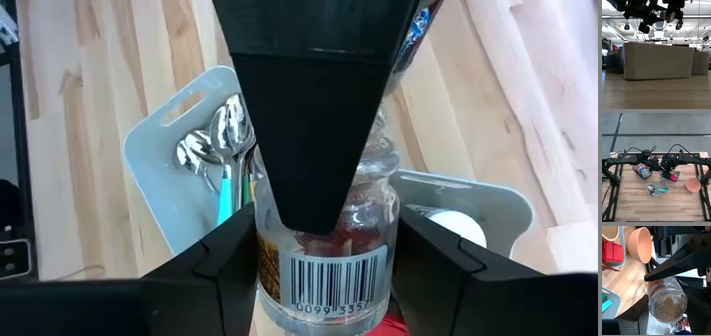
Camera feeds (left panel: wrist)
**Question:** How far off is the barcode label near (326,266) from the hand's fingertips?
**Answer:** 36mm.

